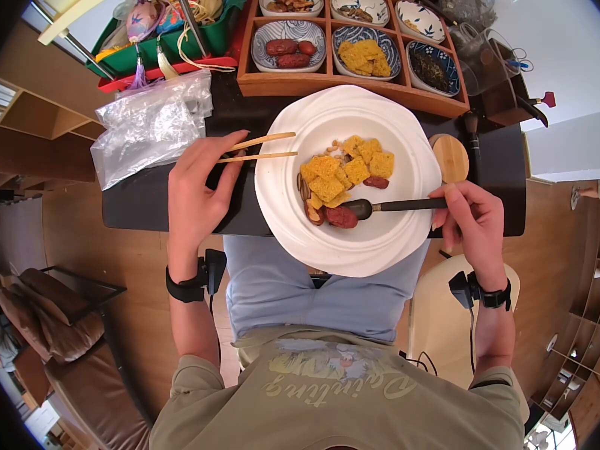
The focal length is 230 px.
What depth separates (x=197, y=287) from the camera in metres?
0.279

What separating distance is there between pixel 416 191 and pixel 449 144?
4.39 inches

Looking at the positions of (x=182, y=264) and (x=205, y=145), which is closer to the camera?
(x=205, y=145)

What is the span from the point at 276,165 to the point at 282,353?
0.903 ft

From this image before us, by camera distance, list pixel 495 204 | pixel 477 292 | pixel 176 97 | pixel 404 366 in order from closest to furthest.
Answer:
pixel 495 204 < pixel 176 97 < pixel 477 292 < pixel 404 366

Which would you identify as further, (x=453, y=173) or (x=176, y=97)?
(x=453, y=173)

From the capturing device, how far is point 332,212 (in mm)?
253

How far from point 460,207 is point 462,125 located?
203 millimetres

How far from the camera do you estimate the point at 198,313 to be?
1.006 ft

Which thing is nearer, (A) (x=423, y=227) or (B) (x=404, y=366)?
(A) (x=423, y=227)

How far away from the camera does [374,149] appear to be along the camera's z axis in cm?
26.2

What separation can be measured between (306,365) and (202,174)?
279 millimetres

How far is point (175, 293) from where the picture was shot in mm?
270

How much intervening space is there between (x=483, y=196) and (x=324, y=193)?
0.185 meters

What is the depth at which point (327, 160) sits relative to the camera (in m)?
0.256

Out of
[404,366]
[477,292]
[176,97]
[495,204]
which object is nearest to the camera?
[495,204]

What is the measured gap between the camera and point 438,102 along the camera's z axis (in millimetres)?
242

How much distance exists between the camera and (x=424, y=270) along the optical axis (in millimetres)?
616

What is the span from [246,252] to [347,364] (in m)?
0.295

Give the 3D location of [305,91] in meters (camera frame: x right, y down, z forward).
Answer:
(0.006, -0.174, 0.267)

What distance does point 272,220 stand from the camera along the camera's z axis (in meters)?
0.243

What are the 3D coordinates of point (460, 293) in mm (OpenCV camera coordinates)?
(235, 104, 271)

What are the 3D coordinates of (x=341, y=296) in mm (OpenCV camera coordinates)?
(82, 144, 442)
